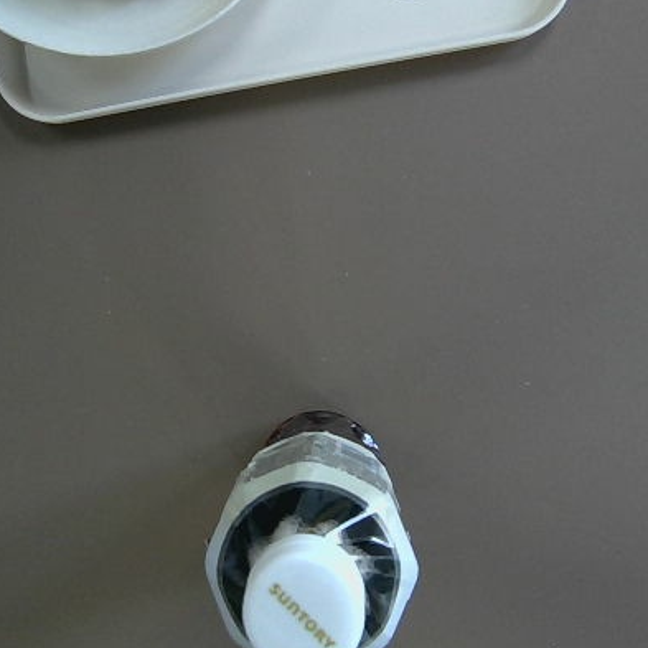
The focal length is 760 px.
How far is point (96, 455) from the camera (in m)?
0.405
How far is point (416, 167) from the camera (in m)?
0.399
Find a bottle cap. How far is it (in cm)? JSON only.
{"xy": [305, 592], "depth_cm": 18.5}
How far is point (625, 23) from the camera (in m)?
0.393
